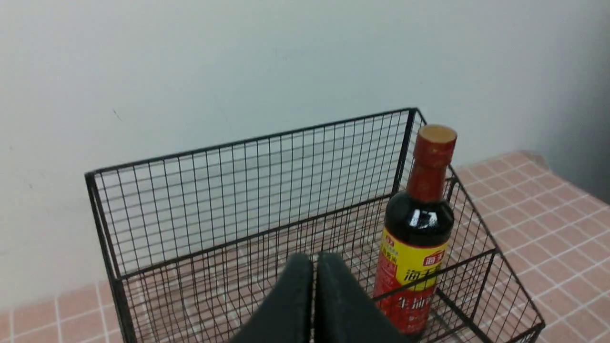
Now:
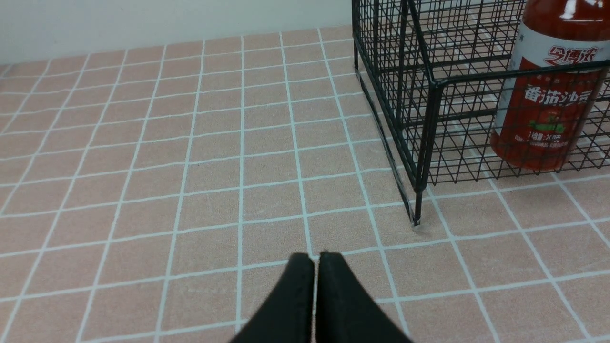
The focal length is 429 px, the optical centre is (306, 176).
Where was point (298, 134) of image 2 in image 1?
out of view
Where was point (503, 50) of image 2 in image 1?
hidden
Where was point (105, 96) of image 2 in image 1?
out of view
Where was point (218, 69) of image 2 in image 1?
out of view
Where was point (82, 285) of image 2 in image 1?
out of view
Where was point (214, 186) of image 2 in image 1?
out of view
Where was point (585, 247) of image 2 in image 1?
out of view
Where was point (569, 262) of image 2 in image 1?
out of view
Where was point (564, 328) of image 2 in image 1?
out of view
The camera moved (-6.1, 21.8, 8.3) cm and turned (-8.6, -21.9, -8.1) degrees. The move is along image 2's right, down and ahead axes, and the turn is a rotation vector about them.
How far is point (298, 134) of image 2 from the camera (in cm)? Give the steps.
Same point in image 1: out of view, so can't triangulate
Depth ≈ 39.8 cm
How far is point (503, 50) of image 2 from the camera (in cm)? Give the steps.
Same point in image 1: hidden, so can't triangulate
Depth ≈ 47.4 cm
